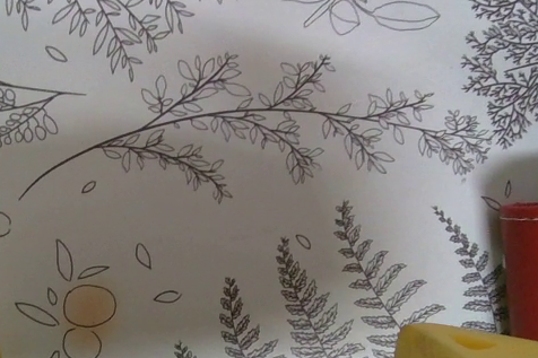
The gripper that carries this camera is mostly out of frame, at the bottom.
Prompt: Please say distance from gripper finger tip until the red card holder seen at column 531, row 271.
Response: About 9.2 centimeters from the red card holder seen at column 531, row 271.

